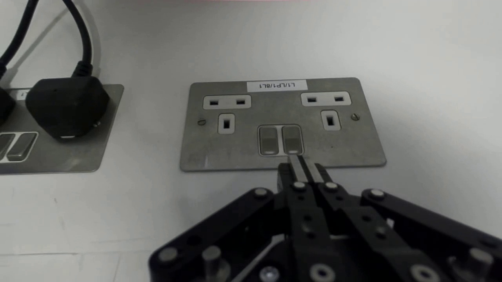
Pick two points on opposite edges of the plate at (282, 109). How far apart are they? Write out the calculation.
Physical size ≈ 14.7 cm
Edge pixels: (184, 127), (373, 121)
Apparent size = sqrt((373 - 184)^2 + (127 - 121)^2) = 189 px
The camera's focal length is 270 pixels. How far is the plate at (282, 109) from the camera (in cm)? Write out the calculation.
Distance = focal length * physical size / apparent size = 270 * 14.7 / 189 = 21.0 cm
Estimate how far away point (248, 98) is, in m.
0.225
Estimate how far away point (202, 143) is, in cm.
20.3
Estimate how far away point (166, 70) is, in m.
0.248
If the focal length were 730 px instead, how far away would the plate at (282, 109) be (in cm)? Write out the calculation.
Distance = focal length * physical size / apparent size = 730 * 14.7 / 189 = 56.8 cm
